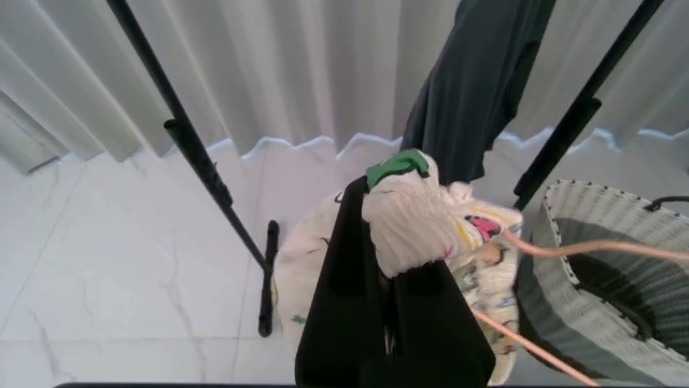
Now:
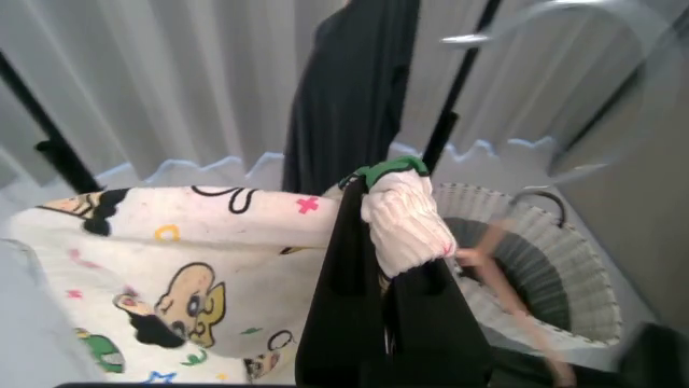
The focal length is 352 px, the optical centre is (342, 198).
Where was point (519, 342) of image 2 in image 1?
[646, 373]
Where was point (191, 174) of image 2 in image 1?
[284, 152]
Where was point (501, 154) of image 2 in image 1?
[626, 146]
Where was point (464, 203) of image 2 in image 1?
[583, 202]
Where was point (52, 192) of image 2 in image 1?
[168, 162]
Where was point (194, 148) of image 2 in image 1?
[289, 126]
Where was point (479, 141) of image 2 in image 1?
[598, 131]
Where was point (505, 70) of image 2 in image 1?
[650, 46]
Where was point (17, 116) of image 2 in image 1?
[144, 93]
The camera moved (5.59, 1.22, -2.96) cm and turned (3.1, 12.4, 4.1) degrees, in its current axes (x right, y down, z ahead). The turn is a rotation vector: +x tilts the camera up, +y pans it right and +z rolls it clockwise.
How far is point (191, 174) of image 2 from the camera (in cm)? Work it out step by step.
Same point in image 1: (284, 152)
Lens distortion: small
Corrected for the turn = (284, 152) rotated by (-3.1, -12.4, -4.1) degrees = (199, 176)
Parallax in x = 199 − 191 = 8 px, too small to triangulate
Depth ≈ 148.5 cm
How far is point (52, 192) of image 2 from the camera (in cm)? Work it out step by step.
Same point in image 1: (168, 162)
Lens distortion: small
Corrected for the turn = (168, 162) rotated by (-3.1, -12.4, -4.1) degrees = (59, 195)
Parallax in x = 59 − 52 = 7 px, too small to triangulate
Depth ≈ 134.8 cm
